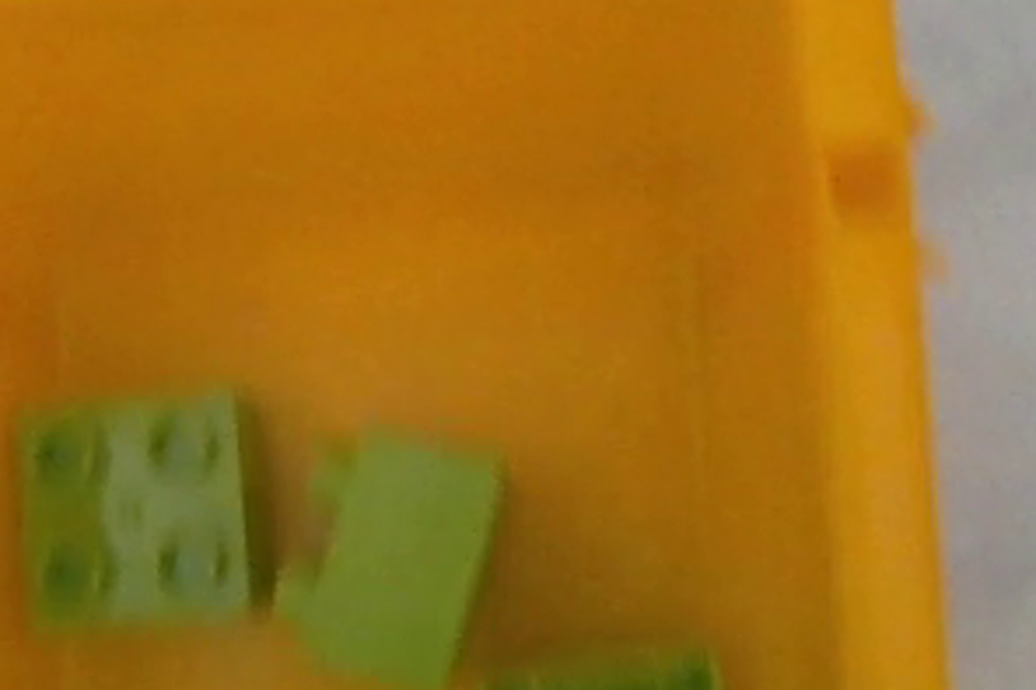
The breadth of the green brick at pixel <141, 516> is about 3 cm.
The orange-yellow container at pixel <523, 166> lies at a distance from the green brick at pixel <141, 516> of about 7 cm.
